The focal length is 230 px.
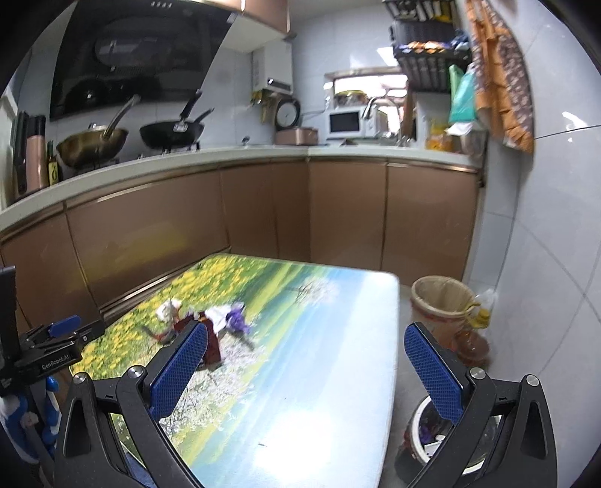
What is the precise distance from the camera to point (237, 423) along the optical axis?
232 mm

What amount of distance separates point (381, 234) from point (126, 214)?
3.665ft

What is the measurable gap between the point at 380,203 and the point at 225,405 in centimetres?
108.0

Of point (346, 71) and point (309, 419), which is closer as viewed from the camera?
point (309, 419)

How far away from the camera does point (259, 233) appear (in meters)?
1.041

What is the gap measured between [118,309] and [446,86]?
1925 millimetres

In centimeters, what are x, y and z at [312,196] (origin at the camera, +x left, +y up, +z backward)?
(-3.8, 33.9, -130.3)

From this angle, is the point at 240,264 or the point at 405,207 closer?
the point at 240,264

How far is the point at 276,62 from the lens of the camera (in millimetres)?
1303

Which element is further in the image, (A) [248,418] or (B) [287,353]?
(B) [287,353]

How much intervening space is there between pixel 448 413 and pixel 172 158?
804mm

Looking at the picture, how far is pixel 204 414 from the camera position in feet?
0.782

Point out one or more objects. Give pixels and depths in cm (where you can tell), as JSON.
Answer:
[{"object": "tan lined basket", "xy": [440, 300], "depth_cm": 88.4}, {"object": "table", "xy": [338, 375], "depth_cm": 30.7}, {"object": "brown bottle", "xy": [470, 342], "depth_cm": 59.1}, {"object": "white-rimmed bin", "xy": [425, 432]}]

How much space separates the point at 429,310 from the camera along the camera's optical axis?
2.318ft

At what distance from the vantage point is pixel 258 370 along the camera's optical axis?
0.320m

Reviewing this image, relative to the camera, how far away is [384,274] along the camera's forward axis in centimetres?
57.1

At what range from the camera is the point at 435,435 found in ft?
1.410

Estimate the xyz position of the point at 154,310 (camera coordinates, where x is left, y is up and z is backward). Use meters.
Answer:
(0.363, -0.130, -0.458)
